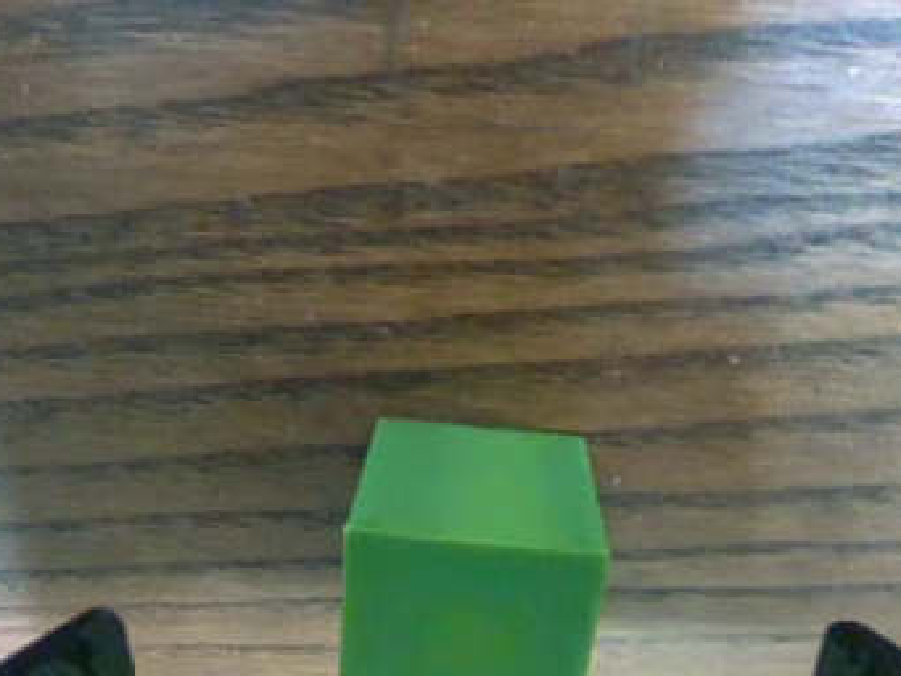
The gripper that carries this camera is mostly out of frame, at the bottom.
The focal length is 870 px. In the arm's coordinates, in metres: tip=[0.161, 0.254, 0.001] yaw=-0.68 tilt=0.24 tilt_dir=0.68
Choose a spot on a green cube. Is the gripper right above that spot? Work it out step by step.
Green cube: pixel (476, 537)
Going straight down, the gripper lands at: (477, 655)
Gap right in the image ≈ 0.001 m
Gap up in the image ≈ 0.020 m
Image right, in the arm's axes = (cos(yaw), sin(yaw)) = (cos(-0.68), sin(-0.68)) = (0.778, -0.629)
Image up, in the arm's axes = (-sin(yaw), cos(yaw)) = (0.629, 0.778)
Move = gap right × image right + gap up × image up = 0.001 × (0.778, -0.629) + 0.020 × (0.629, 0.778) = (0.013, 0.015) m
Target = tip + move = (0.161, 0.254) + (0.013, 0.015) = (0.174, 0.269) m
Length of the move = √(0.013² + 0.015²) = 0.01985 m
Lined up (within 0.02 m)? 0.01985 < 0.02, so yes
